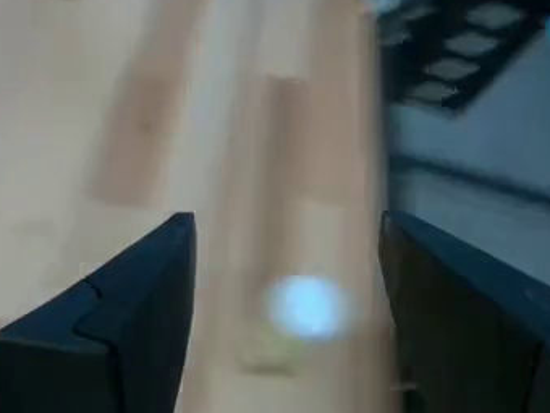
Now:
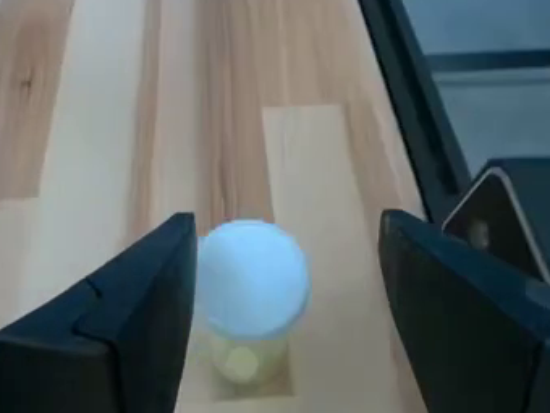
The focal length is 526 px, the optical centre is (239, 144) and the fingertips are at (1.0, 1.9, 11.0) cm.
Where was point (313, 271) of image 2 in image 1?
[335, 313]
